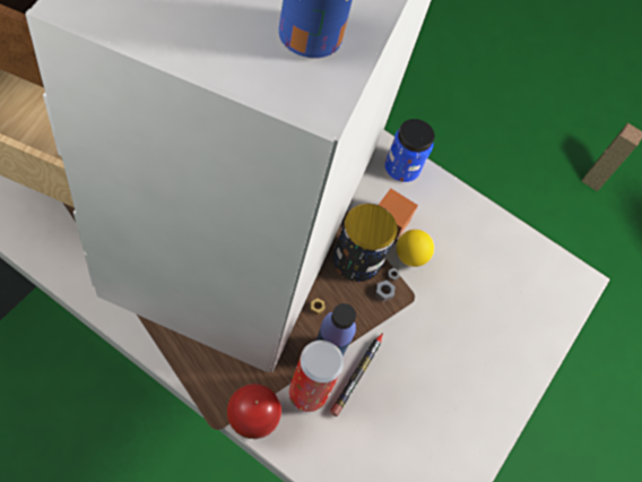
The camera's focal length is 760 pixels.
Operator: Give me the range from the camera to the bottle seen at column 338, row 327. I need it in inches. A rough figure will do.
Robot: about 38 inches
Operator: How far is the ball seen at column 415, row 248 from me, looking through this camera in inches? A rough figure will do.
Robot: about 44 inches
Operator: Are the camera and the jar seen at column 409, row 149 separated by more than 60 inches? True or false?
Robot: false
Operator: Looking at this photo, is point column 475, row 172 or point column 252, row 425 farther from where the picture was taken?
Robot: point column 475, row 172
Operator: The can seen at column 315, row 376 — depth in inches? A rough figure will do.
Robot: about 36 inches
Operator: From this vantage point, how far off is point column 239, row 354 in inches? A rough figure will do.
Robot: about 41 inches
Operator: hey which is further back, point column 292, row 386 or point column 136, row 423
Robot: point column 136, row 423
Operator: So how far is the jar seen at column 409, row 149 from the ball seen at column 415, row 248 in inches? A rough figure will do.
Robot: about 6 inches
